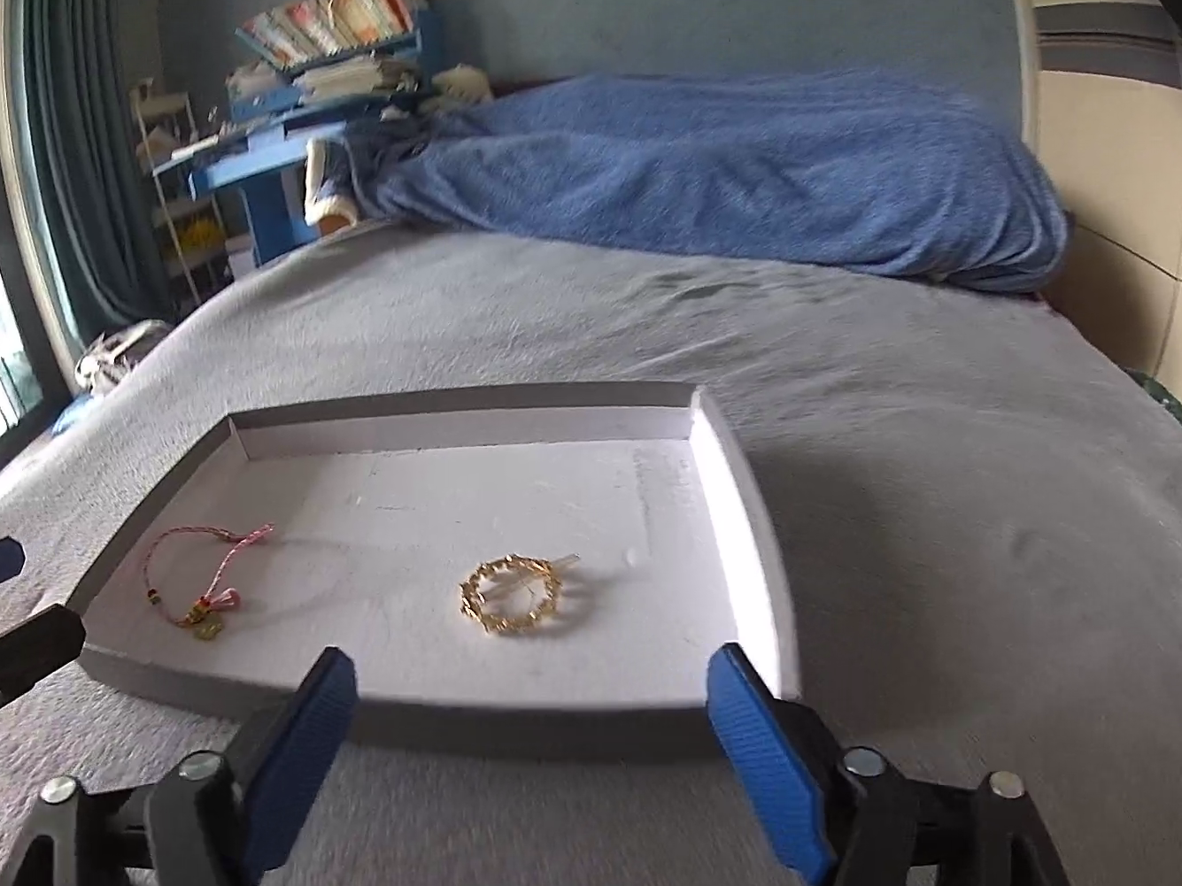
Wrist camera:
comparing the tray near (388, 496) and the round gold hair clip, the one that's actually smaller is the round gold hair clip.
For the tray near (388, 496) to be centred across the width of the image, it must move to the right.
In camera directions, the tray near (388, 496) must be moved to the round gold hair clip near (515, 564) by 7 cm right, 3 cm down and 6 cm back.
